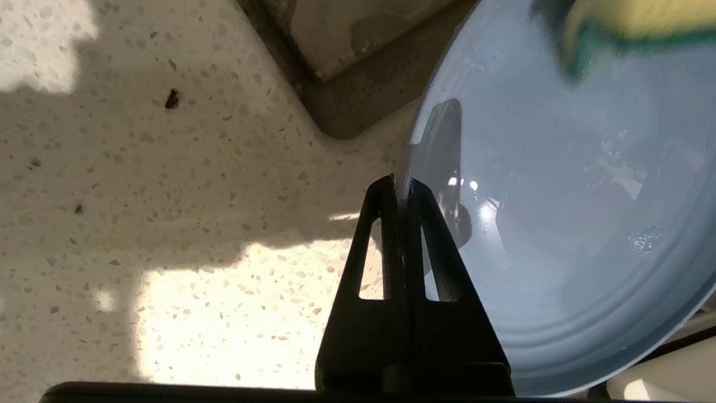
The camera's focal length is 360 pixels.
The distance separating the surface at (529, 256) and the surface at (544, 244) is roughly 0.01 m.
The surface at (594, 85) has a depth from the camera of 0.15 m.
From where the picture was taken, the surface at (529, 256) is about 0.18 m away.
Comparing the surface at (643, 97) with the surface at (6, 170), the nearer to the camera is the surface at (6, 170).
The scene depth at the surface at (183, 76) is 0.13 m.
From the lens, the surface at (226, 149) is about 0.15 m away.
